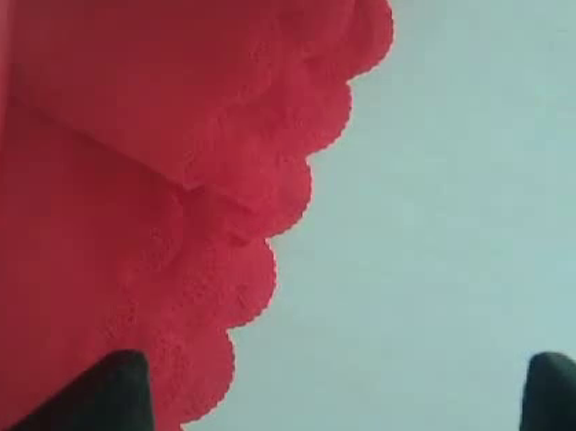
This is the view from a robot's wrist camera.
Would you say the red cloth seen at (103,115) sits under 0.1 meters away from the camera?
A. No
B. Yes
A
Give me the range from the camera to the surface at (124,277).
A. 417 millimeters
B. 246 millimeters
B
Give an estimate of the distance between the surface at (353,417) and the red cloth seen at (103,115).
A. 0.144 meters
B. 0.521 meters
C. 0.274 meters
A
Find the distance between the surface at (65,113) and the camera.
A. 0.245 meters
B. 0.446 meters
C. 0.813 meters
A
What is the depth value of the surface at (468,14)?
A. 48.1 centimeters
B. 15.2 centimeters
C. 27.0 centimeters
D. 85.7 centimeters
C
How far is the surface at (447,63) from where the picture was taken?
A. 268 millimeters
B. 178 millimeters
A
